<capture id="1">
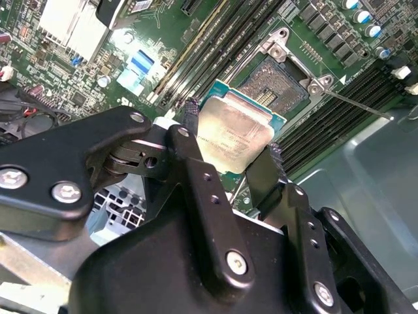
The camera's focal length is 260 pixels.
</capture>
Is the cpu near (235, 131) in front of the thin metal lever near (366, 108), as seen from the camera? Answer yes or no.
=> yes
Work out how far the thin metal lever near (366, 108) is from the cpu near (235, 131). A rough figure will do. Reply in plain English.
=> Just about 14 centimeters.
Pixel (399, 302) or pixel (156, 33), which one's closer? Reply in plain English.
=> Pixel (399, 302) is nearer.
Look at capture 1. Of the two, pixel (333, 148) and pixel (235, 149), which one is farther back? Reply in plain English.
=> Pixel (333, 148) is the farther one.
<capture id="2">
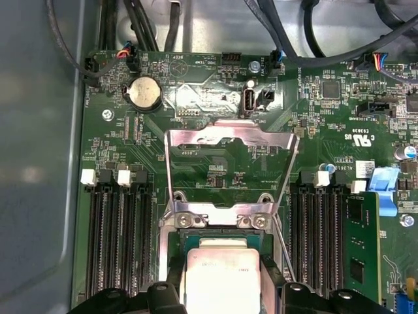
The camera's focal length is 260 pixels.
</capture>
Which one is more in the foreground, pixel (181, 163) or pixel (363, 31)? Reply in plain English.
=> Closer: pixel (181, 163)
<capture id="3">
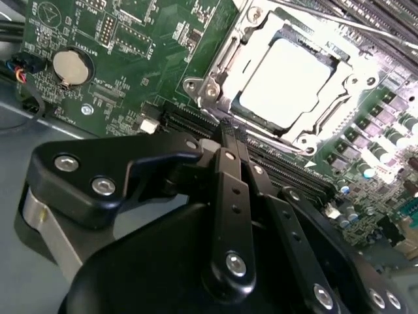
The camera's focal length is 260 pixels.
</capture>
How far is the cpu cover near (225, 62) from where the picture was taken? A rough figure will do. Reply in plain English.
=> The depth is 14 centimeters.
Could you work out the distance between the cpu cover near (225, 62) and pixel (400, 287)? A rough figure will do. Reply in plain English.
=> I'd say 19 centimeters.
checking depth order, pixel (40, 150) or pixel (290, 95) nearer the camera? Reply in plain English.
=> Pixel (40, 150) is closer.
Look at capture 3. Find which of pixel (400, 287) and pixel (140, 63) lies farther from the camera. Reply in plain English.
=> Pixel (400, 287).
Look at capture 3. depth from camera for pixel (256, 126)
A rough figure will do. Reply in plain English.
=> It's roughly 17 centimeters from the lens.
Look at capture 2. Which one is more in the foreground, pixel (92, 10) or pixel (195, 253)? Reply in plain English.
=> Pixel (195, 253) is closer to the camera.
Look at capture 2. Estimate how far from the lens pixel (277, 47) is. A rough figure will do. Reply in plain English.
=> About 14 centimeters from the camera.
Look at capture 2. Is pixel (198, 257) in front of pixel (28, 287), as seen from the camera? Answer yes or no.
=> no
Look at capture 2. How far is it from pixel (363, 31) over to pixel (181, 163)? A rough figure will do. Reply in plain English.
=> approx 17 centimeters
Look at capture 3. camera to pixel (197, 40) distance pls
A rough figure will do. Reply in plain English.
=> The camera is 14 centimeters from pixel (197, 40).
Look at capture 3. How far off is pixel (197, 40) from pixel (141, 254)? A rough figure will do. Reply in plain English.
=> The distance is about 12 centimeters.
